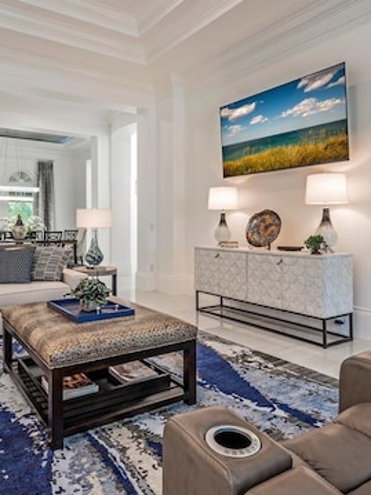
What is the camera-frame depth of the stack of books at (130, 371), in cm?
245.5
